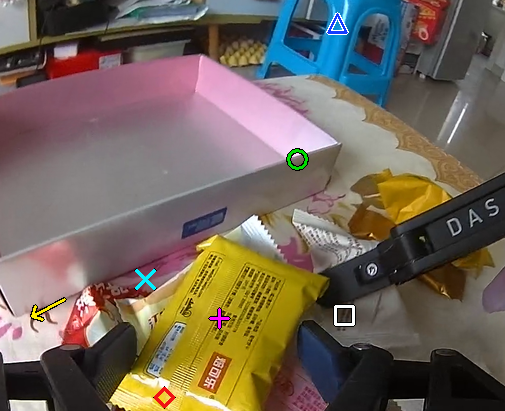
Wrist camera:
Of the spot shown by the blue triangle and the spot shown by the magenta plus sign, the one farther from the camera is the spot shown by the blue triangle.
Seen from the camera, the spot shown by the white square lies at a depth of 0.181 metres.
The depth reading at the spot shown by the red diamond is 0.127 metres.
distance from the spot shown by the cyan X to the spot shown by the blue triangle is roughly 1.048 metres
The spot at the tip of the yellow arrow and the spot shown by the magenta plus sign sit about 0.116 metres from each other.
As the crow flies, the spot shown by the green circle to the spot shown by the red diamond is 0.177 metres.
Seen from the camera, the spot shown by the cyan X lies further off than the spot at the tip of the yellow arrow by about 0.033 metres.
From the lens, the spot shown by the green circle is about 0.255 metres away.
